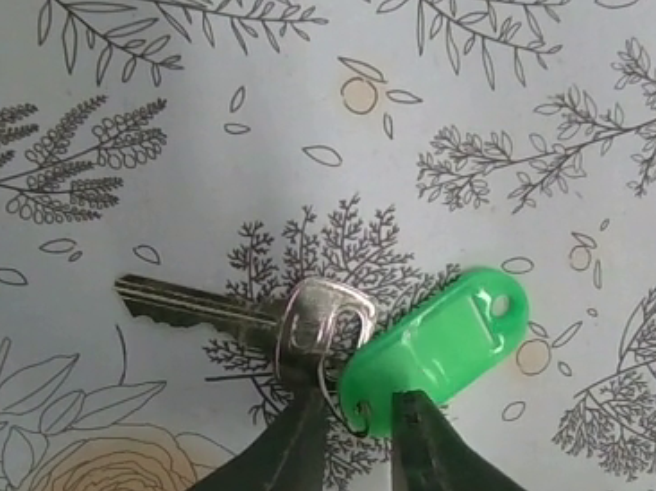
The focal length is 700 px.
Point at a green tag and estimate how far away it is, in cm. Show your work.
Location: (468, 328)
Edges: (346, 416), (522, 290)
Span in pixels = √((522 - 346)² + (416 - 290)²) = 216 px
Physical span ≈ 4.9 cm
Distance = focal length × physical span / span in pixels = 700 × 4.9 / 216 = 15.9 cm
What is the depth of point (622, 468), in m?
0.181
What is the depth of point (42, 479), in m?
0.138
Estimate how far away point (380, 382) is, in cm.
15.0
